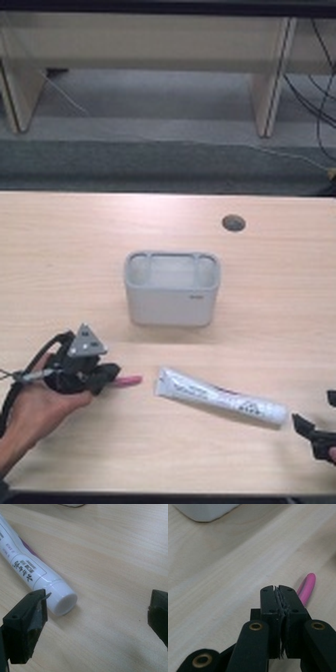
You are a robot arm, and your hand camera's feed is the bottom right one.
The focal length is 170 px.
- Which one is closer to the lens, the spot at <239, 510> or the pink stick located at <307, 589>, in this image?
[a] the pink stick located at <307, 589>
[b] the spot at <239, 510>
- a
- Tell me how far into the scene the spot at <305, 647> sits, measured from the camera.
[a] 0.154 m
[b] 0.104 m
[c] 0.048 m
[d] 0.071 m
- d
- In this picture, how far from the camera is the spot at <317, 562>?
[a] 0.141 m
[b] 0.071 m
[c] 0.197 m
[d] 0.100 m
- a
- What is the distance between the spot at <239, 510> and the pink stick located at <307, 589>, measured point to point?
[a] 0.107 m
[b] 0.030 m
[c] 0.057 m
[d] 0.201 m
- a
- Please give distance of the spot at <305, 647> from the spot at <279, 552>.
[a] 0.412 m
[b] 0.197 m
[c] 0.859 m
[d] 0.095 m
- d
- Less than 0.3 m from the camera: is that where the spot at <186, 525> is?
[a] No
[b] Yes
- b
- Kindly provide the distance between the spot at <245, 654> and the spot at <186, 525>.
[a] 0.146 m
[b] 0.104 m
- a
